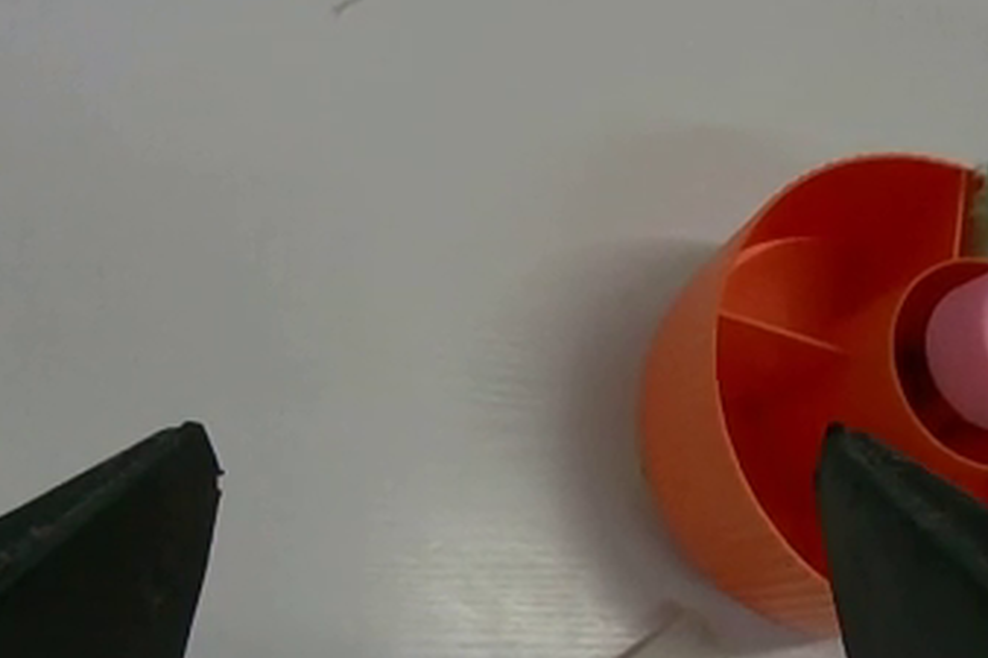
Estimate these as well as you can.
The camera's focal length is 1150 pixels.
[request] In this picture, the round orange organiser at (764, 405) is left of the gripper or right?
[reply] right
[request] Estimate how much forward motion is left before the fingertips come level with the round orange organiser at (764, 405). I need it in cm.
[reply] 13 cm
